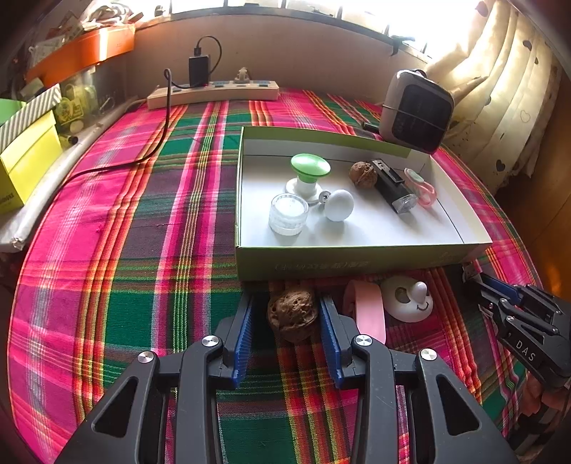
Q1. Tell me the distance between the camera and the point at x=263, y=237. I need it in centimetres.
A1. 15.5 centimeters

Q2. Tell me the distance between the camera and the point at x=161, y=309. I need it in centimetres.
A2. 11.6 centimeters

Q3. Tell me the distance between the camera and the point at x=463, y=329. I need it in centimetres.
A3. 13.1 centimeters

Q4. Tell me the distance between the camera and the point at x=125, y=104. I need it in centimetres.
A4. 34.1 centimeters

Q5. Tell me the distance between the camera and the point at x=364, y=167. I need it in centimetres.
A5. 19.2 centimeters

